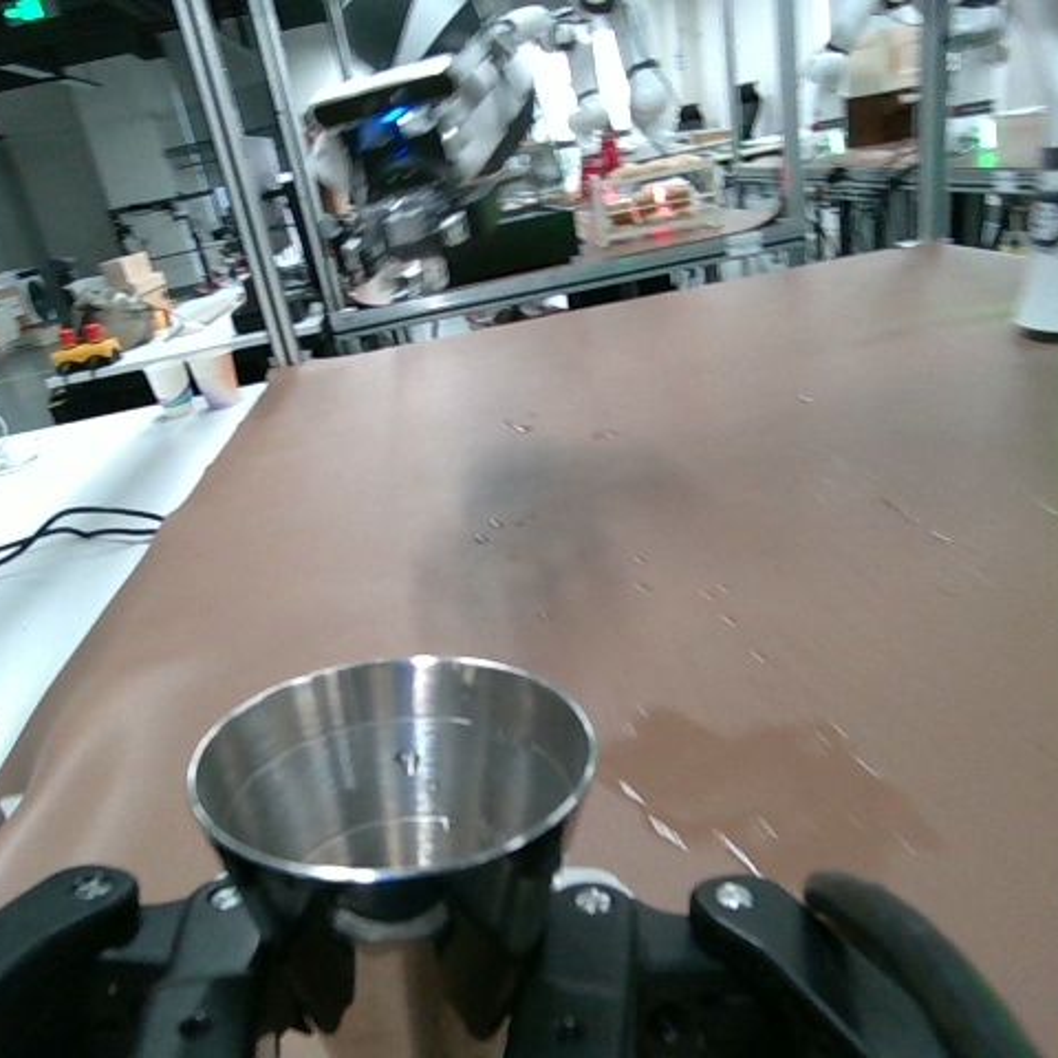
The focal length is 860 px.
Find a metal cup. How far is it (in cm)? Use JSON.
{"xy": [382, 803], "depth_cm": 13.9}
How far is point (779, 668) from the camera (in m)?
0.473
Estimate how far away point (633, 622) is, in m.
0.548
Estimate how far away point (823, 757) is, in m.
0.406
